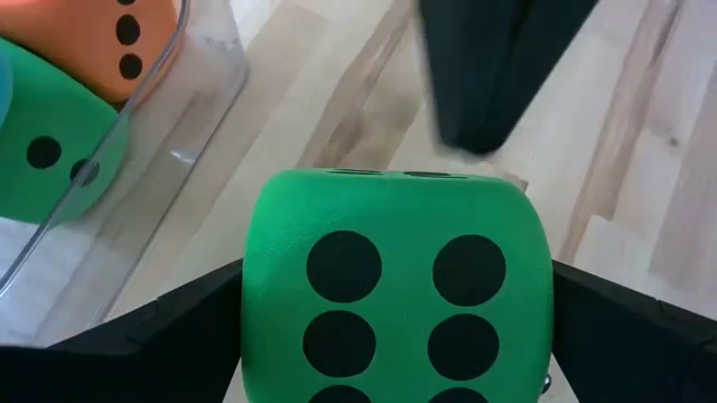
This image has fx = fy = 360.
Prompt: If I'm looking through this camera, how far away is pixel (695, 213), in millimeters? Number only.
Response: 234

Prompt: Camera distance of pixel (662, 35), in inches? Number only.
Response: 10.5

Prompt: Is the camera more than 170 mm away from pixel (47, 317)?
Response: Yep.

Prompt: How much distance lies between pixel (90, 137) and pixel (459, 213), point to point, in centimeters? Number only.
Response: 21.5

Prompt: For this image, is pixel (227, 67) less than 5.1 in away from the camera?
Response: Nope.

